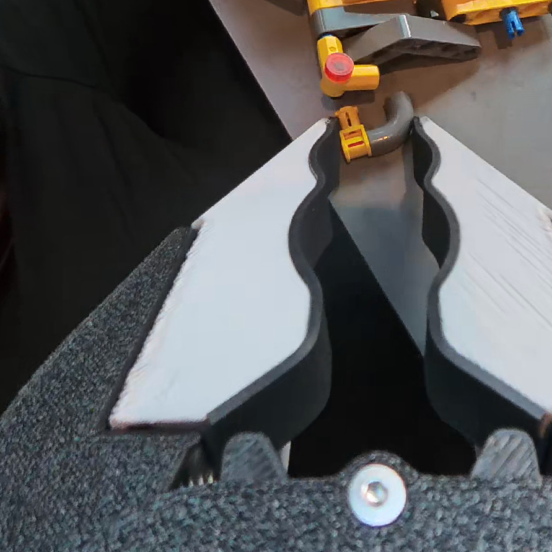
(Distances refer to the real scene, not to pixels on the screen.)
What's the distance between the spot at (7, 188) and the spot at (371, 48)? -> Looks like 20.9 centimeters.
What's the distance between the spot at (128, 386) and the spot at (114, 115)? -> Looks like 27.2 centimeters.
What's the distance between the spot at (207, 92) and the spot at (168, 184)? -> Looks like 12.3 centimeters.
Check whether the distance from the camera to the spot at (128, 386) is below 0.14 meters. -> Yes.
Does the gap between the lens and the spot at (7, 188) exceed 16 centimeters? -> Yes.
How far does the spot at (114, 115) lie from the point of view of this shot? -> I'd estimate 31.2 centimeters.
